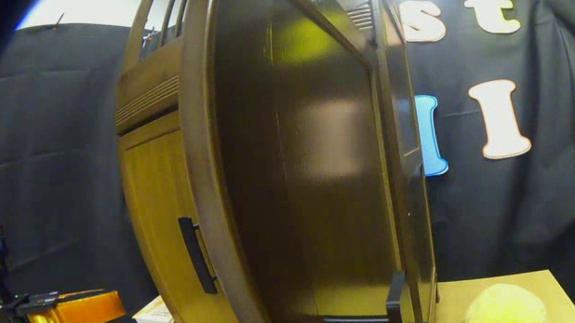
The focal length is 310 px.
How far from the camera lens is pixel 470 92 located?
86.1 centimetres

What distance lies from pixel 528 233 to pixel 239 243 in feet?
3.452

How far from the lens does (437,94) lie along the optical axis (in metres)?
0.910

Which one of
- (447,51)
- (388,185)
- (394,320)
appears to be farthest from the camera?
(447,51)

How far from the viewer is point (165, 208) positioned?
1.719 ft

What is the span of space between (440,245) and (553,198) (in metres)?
0.448

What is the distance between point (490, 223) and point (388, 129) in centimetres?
79.3

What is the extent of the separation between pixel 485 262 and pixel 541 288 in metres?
0.336

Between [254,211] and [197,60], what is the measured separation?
0.069 metres

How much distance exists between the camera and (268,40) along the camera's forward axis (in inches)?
5.22

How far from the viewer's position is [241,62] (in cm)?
11.6

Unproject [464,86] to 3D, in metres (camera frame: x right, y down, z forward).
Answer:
(0.577, -0.319, 0.872)

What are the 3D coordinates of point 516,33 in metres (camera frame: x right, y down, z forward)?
(0.779, -0.605, 0.799)

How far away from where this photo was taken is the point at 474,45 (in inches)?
34.34

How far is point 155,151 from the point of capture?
0.513 m

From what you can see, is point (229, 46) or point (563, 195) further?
point (563, 195)

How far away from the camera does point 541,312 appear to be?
0.320 meters

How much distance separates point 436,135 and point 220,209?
3.147 feet

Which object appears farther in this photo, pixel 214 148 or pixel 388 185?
pixel 388 185

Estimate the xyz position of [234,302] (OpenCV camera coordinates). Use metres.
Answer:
(-0.027, 0.062, 0.111)

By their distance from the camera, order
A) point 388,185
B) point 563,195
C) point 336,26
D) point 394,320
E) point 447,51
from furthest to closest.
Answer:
point 447,51 → point 563,195 → point 388,185 → point 336,26 → point 394,320

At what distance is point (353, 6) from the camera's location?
335 mm

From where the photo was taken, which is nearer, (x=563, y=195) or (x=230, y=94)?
(x=230, y=94)
